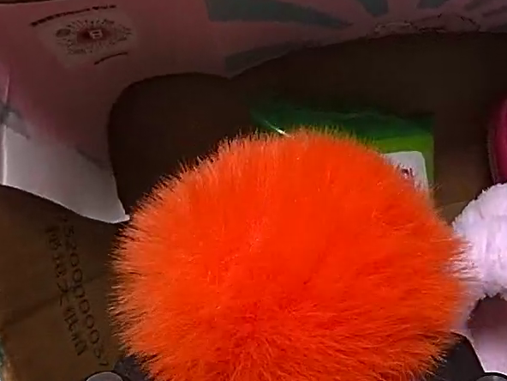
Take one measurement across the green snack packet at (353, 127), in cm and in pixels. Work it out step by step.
True span ≈ 6.0 cm
Endpoints: (278, 100), (433, 156)
Span in pixels = √((433 − 278)² + (156 − 100)²) = 165 px
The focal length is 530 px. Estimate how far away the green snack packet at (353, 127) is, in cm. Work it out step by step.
Depth = focal length × true span / span in pixels = 530 × 6.0 / 165 = 19.3 cm
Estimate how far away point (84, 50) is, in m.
0.156
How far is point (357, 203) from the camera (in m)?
0.083
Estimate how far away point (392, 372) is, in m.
0.074
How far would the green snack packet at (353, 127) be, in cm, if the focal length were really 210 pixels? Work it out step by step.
Depth = focal length × true span / span in pixels = 210 × 6.0 / 165 = 7.6 cm
